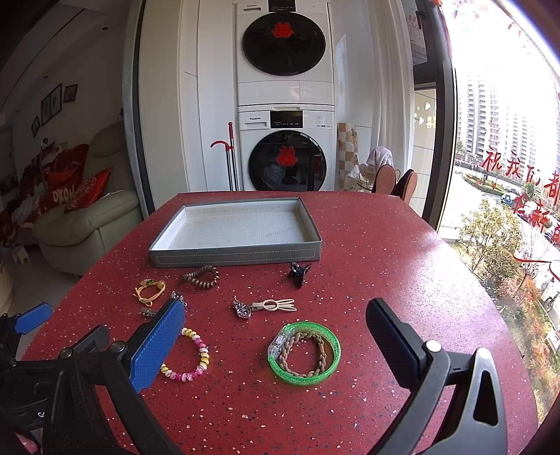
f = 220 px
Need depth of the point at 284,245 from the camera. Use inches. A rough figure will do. 13 inches.
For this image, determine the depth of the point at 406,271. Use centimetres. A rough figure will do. 31 centimetres.
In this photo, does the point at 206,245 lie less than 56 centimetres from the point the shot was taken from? Yes.
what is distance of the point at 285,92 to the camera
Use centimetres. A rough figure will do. 106 centimetres.
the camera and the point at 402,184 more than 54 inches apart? No.
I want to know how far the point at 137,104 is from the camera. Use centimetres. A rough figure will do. 85 centimetres.
